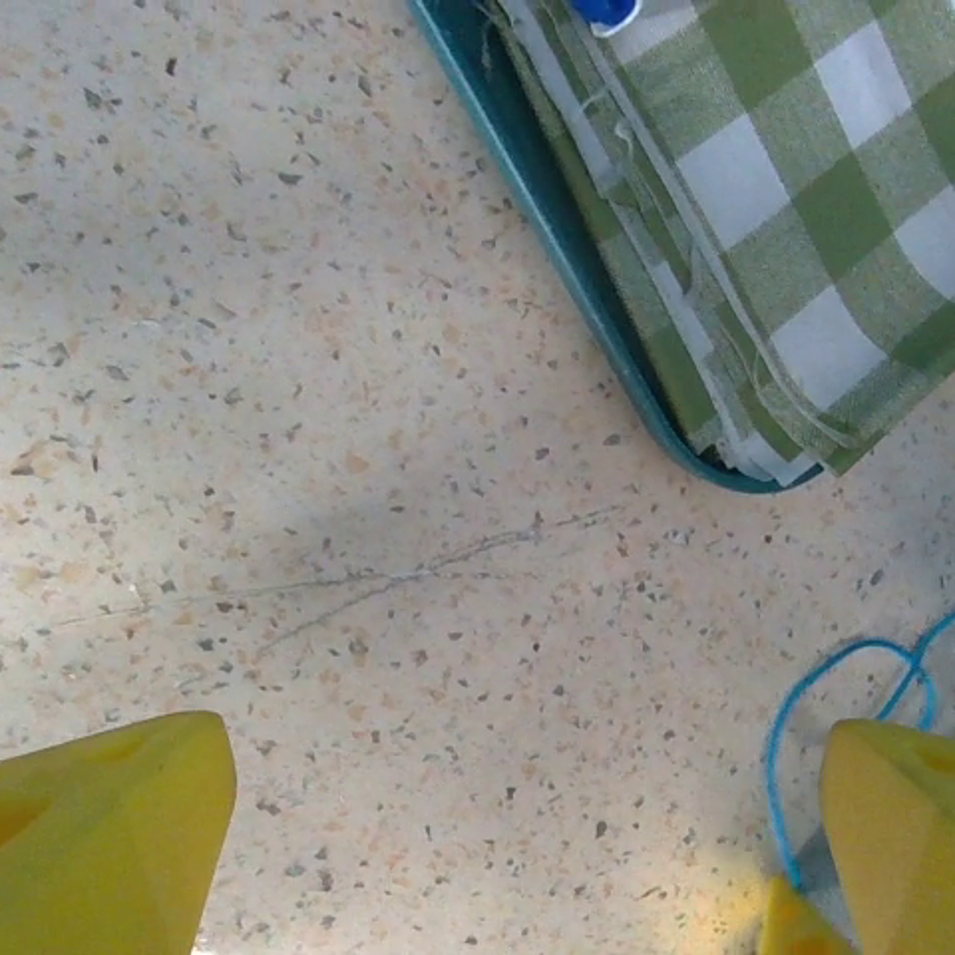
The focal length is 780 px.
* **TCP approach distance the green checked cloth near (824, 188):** 14.0 cm
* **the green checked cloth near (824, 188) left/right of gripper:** right
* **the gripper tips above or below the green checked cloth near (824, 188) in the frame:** below
